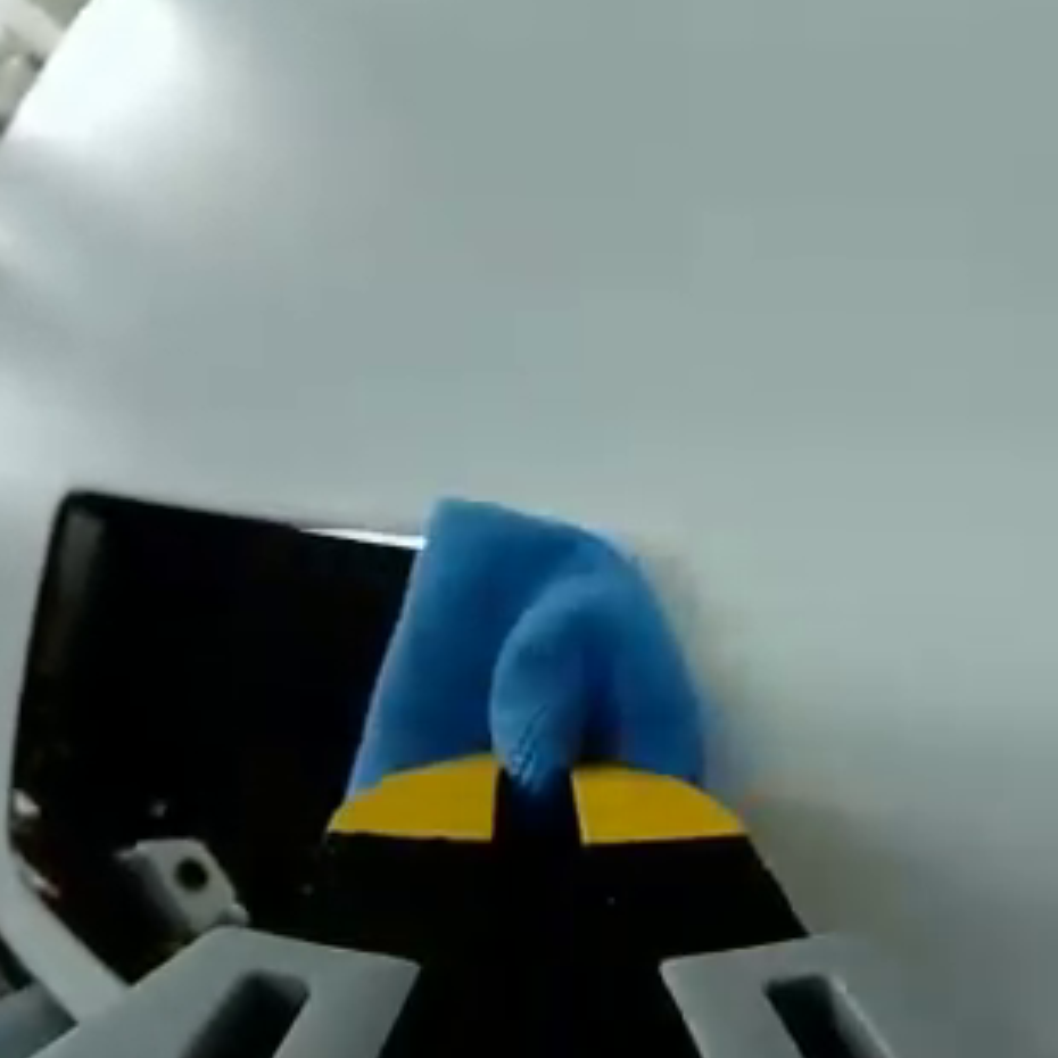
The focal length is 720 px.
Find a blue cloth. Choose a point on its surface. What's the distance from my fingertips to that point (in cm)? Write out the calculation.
Where the fingertips would meet: at (563, 729), depth ≈ 12.8 cm
Blue cloth: at (537, 656), depth ≈ 10.7 cm
Ahead = object depth − fingertip depth = 10.7 − 12.8 = -2.1 cm
Right of the fingertips ≈ -0.6 cm
Down from the fingertips ≈ -2.1 cm
Distance = √(ahead² + right² + down²) = √((-2.1)² + (-0.6)² + (-2.1)²) = 3.0 cm
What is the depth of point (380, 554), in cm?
16.2
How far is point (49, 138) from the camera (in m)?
0.465
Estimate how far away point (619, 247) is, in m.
0.166
